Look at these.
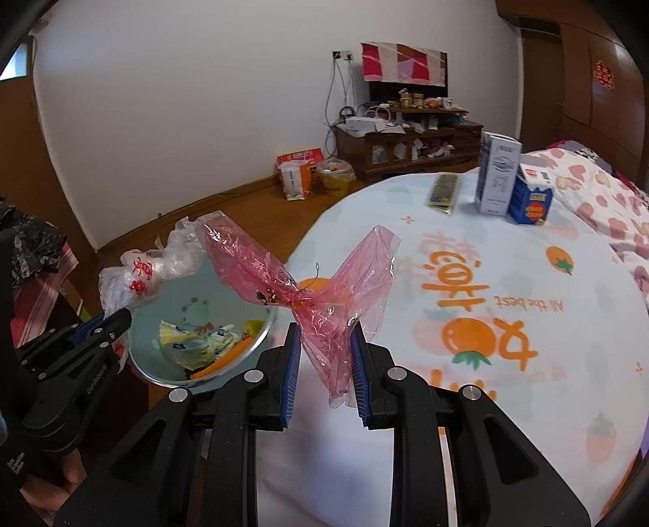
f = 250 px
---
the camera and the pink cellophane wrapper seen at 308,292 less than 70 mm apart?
no

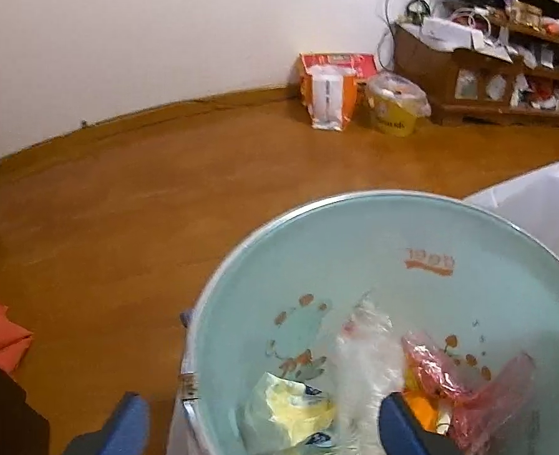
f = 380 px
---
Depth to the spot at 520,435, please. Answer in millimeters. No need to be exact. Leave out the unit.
194

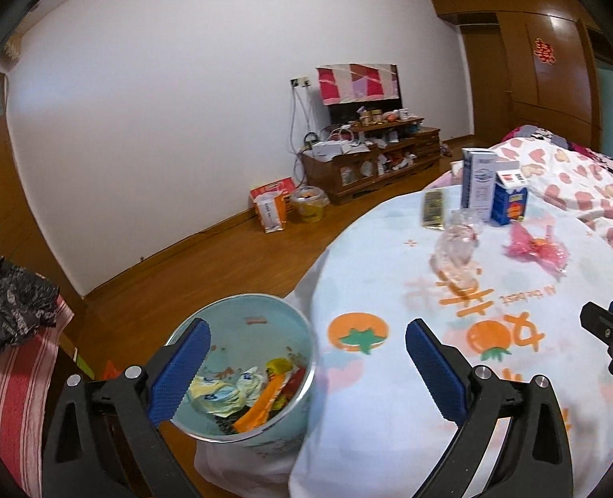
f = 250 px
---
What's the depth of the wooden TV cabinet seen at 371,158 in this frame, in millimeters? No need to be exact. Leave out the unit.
1878

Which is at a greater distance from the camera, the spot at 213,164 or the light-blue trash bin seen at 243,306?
spot at 213,164

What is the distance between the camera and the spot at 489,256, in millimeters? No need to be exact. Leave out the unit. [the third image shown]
293

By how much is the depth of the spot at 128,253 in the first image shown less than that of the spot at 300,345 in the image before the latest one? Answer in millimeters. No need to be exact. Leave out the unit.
114

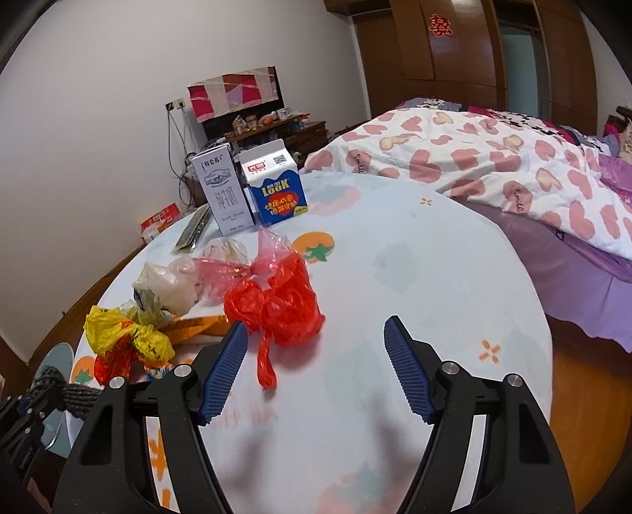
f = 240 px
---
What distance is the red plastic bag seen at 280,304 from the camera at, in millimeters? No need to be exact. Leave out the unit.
162

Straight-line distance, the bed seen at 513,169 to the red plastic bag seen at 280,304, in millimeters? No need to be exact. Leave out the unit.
778

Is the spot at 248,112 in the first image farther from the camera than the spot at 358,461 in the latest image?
yes

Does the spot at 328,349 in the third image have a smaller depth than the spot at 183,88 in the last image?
yes

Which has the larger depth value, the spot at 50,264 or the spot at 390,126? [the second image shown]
spot at 390,126

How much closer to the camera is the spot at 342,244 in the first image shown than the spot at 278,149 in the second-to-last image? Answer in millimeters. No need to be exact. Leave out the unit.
1640

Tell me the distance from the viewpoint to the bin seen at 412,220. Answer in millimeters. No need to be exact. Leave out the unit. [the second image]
243

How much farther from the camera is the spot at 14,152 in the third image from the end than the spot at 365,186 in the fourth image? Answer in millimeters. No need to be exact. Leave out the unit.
1301

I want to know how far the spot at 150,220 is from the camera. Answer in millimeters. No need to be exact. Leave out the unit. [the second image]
1222

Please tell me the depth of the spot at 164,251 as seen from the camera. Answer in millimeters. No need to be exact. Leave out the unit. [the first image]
192

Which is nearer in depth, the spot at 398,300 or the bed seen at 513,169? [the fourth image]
spot at 398,300

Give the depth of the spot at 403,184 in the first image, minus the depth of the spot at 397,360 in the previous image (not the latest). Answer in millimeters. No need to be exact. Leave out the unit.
209

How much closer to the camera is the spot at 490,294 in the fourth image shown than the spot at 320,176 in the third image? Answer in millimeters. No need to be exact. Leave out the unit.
1768

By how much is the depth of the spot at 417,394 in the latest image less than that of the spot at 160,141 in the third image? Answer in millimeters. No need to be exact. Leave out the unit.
1398

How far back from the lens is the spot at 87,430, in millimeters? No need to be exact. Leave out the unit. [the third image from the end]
684

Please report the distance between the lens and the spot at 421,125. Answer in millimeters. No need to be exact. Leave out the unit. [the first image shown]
1713

